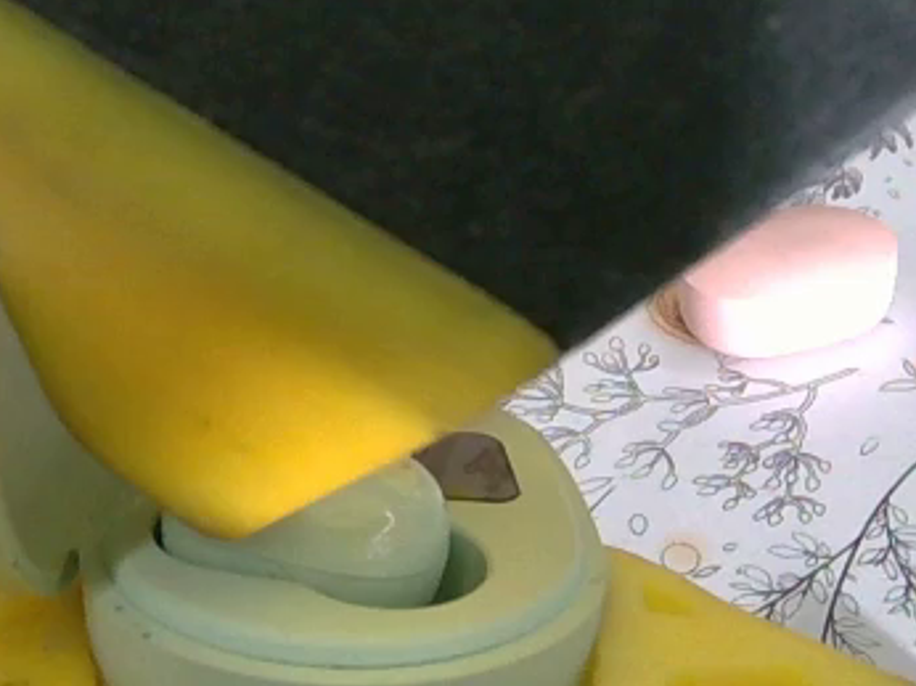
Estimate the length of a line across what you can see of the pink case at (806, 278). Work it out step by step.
Real size: about 5.8 cm
Endpoints: (678, 304), (896, 260)
Apparent size = sqrt((896 - 678)^2 + (304 - 260)^2) = 222 px
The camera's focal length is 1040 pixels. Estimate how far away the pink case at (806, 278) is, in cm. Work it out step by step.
Distance = focal length * real size / apparent size = 1040 * 5.8 / 222 = 27.2 cm
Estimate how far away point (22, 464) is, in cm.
6.4
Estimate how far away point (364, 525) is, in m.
0.07
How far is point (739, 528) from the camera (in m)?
0.25
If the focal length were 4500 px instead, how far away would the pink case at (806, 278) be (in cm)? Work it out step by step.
Distance = focal length * real size / apparent size = 4500 * 5.8 / 222 = 117.6 cm
